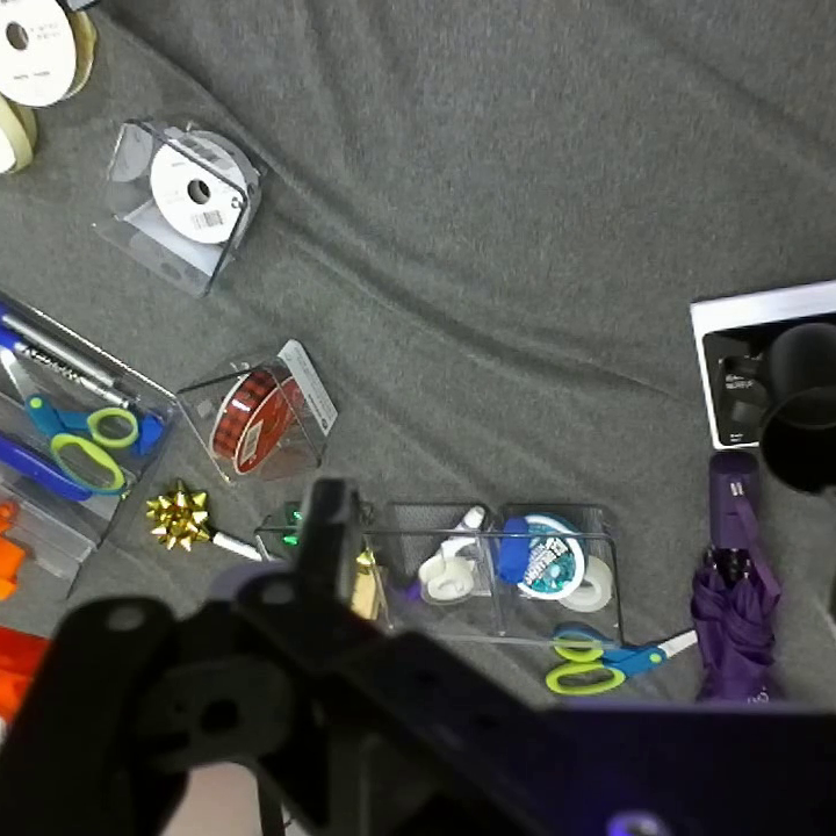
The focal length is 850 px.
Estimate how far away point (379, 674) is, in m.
0.091
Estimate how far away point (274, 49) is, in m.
0.617
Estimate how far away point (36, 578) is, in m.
0.989
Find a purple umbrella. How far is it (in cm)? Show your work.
Position in the image: (736, 588)
Opposite edges: (694, 575), (774, 578)
Span in pixels = sqrt((774 - 694)^2 + (578 - 575)^2) = 80 px
Real span: about 6.6 cm
Depth = focal length * real span / span in pixels = 850 * 6.6 / 80 = 70.1 cm
